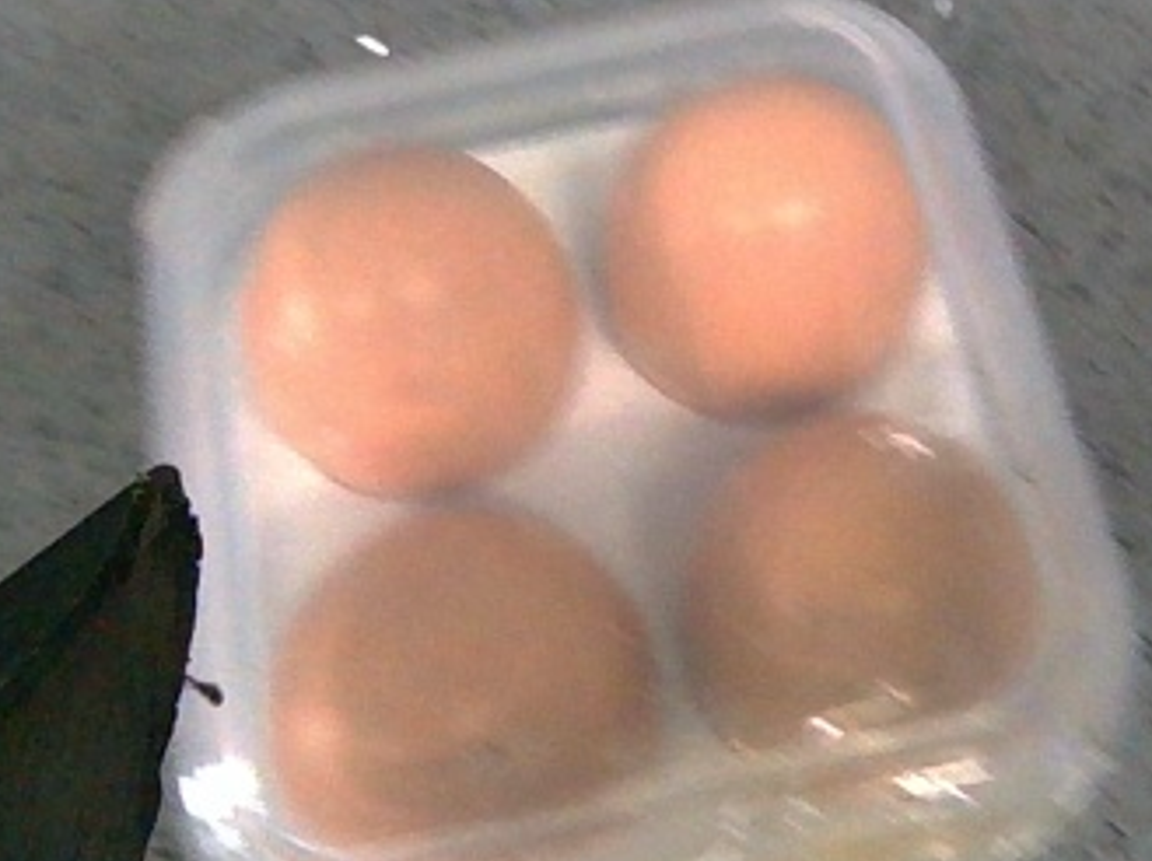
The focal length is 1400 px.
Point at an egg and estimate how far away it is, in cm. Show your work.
Pixel: (411, 295)
Edge pixels: (368, 156), (451, 489)
Apparent span = √((451 - 368)² + (489 - 156)²) = 343 px
True span ≈ 3.8 cm
Distance = focal length · true span / apparent span = 1400 · 3.8 / 343 = 15.5 cm
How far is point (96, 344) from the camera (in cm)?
21.2
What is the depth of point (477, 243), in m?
0.155
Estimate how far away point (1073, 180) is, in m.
0.224
